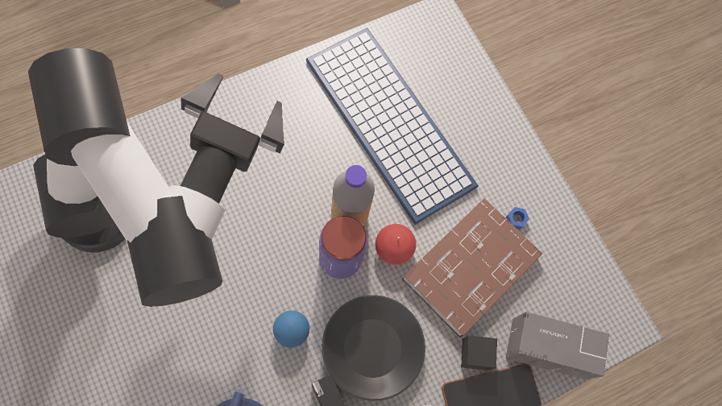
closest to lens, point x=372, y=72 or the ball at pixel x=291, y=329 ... The ball at pixel x=291, y=329
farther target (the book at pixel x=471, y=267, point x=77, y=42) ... Point x=77, y=42
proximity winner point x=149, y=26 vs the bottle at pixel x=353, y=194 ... The bottle at pixel x=353, y=194
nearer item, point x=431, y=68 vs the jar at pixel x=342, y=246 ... The jar at pixel x=342, y=246
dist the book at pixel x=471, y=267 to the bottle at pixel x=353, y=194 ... 0.25 m
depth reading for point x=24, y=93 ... 2.05 m
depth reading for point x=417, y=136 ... 1.16 m
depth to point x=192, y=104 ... 0.83 m
